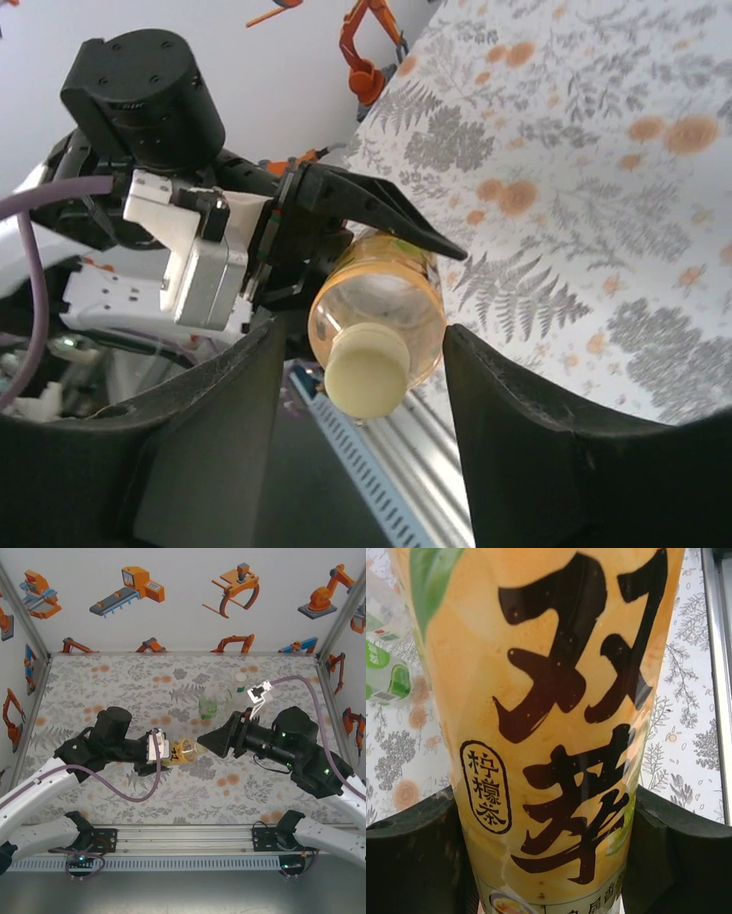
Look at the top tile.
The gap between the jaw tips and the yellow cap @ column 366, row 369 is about 1.6 cm.
